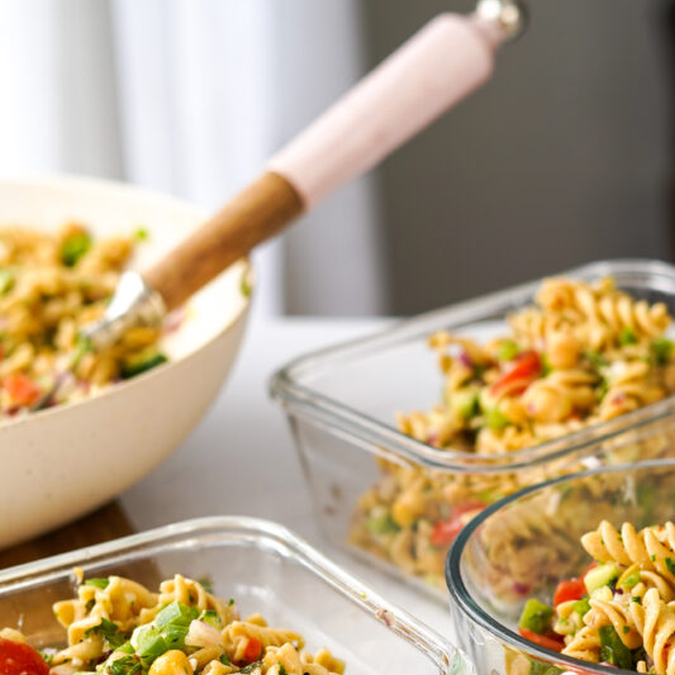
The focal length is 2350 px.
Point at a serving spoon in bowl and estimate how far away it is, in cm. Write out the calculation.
Location: (315, 164)
Endpoints: (31, 407), (521, 4)
Apparent span = √((521 − 31)² + (407 − 4)²) = 634 px
True span ≈ 22.2 cm
Distance = focal length × true span ÷ apparent span = 2350 × 22.2 ÷ 634 = 82.3 cm
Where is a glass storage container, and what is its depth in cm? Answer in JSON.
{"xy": [454, 483], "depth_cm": 74.0}
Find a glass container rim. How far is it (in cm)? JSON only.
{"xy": [588, 436], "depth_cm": 74.4}
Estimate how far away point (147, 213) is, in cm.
90.3
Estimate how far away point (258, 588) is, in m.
0.70
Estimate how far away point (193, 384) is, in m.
0.77
